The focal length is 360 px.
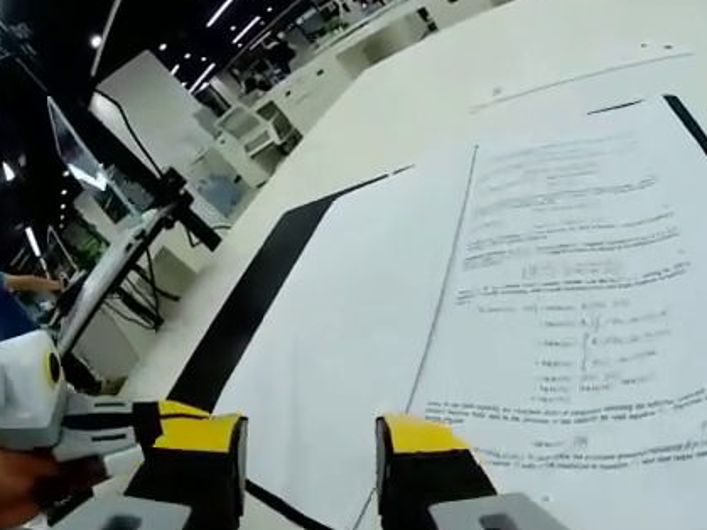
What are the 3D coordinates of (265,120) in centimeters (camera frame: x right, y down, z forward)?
(-75.4, -129.6, 293.3)

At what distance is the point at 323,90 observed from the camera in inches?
94.17

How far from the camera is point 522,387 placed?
0.137m

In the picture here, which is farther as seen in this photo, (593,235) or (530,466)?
(593,235)

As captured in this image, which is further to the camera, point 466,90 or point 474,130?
point 466,90

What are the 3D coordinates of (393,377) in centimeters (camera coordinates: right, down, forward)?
(2.3, 6.0, 18.5)

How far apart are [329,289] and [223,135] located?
338.1 centimetres

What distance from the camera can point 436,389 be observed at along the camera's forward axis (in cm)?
16.4

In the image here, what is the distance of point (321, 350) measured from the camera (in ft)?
0.784

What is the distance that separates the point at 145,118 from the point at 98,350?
3.442 meters

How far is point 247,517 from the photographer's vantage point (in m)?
0.171

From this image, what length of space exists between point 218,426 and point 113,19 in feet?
13.942

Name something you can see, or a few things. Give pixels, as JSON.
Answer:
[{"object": "printed page", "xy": [611, 360]}]

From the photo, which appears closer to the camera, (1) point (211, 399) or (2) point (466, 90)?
(1) point (211, 399)

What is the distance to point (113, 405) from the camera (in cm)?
22.0

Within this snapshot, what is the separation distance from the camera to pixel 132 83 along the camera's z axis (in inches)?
139.67

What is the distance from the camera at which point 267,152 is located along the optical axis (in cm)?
324.8

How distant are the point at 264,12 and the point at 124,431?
594.2cm
